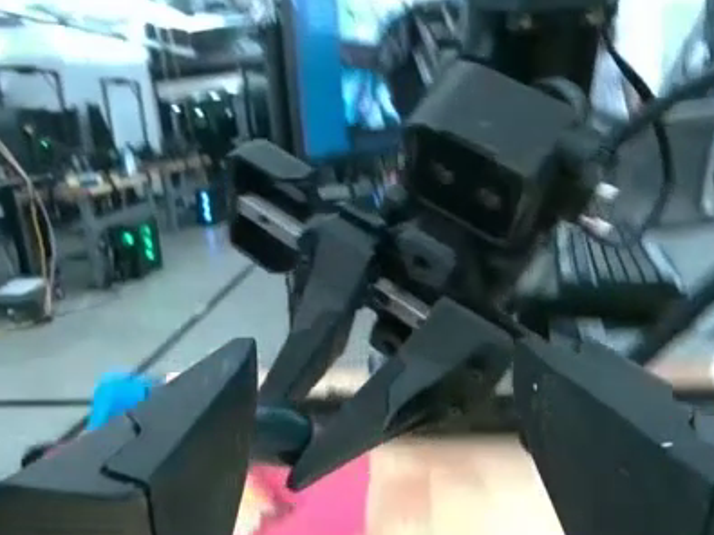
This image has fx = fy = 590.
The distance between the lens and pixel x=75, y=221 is 4.61 m.
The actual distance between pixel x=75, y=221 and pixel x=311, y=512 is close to 4.77 m.
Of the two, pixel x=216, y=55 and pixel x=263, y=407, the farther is pixel x=216, y=55.
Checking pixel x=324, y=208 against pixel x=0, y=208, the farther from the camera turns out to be pixel x=0, y=208.
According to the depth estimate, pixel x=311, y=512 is 0.44 m from the camera.
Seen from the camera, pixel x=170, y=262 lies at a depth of 5.08 m.
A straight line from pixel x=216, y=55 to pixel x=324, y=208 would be 5.58 m long.
